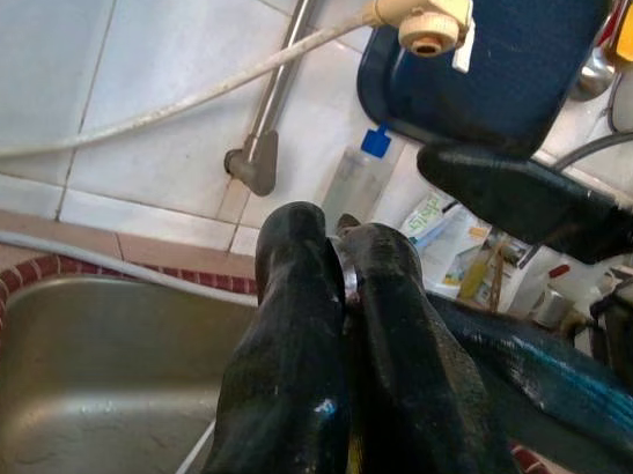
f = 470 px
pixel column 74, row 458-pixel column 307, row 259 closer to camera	pixel column 307, row 259
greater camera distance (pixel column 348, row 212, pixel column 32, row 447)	pixel column 348, row 212
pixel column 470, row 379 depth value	6.2 centimetres
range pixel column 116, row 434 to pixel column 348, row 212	33.3 centimetres
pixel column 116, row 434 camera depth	42.6 centimetres
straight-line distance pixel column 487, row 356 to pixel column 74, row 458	40.7 centimetres
